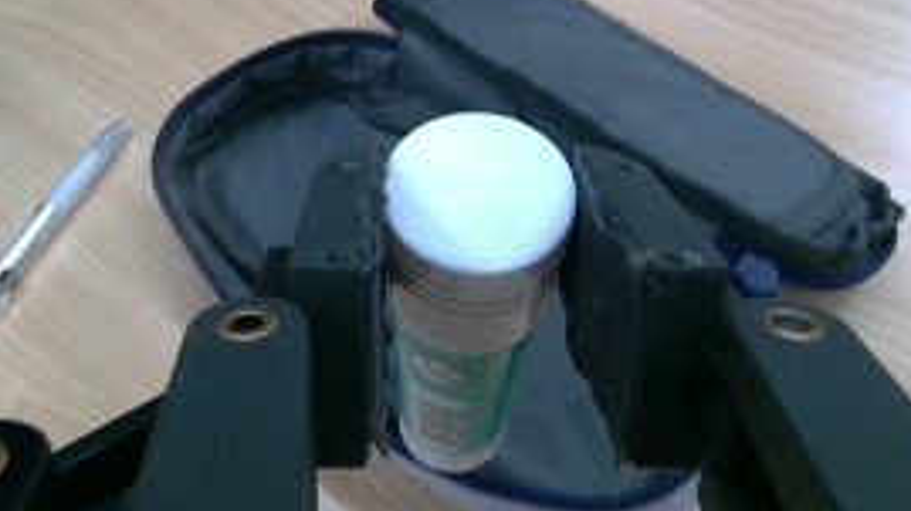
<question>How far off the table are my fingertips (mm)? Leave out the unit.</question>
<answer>145</answer>
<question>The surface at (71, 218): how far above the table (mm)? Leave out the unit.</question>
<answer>0</answer>
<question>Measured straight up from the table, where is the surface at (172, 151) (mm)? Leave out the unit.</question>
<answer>41</answer>
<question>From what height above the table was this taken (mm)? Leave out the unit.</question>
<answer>237</answer>
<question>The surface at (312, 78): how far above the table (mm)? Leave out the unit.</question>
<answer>22</answer>
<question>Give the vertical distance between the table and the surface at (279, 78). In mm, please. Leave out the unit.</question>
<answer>30</answer>
